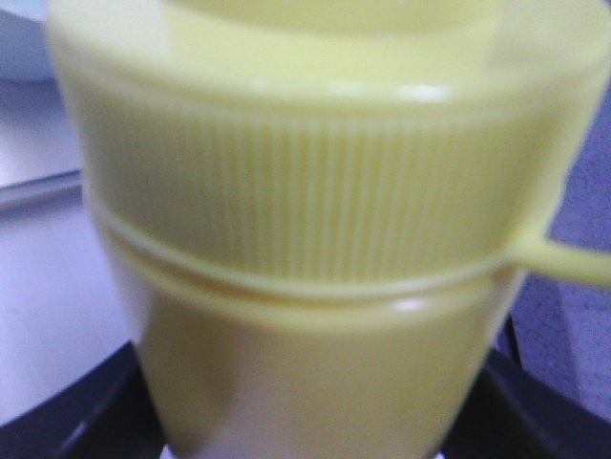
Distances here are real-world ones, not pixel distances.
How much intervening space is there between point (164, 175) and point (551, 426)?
0.064 meters

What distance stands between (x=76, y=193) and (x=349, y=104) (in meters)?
0.176

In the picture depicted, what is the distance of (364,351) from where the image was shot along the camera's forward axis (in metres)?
0.073

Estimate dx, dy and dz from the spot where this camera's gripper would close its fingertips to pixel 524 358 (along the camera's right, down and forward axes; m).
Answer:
(0.159, 0.070, 0.230)

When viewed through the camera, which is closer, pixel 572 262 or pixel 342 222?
pixel 342 222

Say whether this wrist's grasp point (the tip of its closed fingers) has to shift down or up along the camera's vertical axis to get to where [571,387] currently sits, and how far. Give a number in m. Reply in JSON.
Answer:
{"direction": "down", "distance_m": 0.084}

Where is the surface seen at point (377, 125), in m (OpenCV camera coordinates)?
(0.011, -0.013, 0.067)

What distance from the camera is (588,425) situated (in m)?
0.063

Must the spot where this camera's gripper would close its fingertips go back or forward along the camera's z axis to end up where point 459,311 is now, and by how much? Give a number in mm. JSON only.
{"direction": "back", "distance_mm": 30}

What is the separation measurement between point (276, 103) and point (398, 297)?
0.119 ft

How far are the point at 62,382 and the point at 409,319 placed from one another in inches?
6.82

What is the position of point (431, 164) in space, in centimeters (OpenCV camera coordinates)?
(1.9, -0.8, 7.1)

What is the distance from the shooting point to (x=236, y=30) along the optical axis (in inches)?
5.54

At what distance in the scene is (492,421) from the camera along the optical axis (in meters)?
0.070

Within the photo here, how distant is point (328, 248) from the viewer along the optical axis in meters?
0.071

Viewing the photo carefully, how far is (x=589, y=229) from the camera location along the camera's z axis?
0.343 m

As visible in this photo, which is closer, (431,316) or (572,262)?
(431,316)

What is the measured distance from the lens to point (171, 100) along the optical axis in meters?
0.073

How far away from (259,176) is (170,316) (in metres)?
0.027

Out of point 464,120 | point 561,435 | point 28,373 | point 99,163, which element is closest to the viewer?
point 561,435

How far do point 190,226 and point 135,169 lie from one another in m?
0.021

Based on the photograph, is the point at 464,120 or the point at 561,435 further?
the point at 464,120

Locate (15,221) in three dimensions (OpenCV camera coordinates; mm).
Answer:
(-117, 1, 194)

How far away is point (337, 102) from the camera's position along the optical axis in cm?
6.8

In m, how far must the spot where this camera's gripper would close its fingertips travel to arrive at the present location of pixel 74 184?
0.132

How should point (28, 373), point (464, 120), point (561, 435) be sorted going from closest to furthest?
point (561, 435) → point (464, 120) → point (28, 373)

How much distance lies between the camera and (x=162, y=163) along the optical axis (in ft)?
0.228
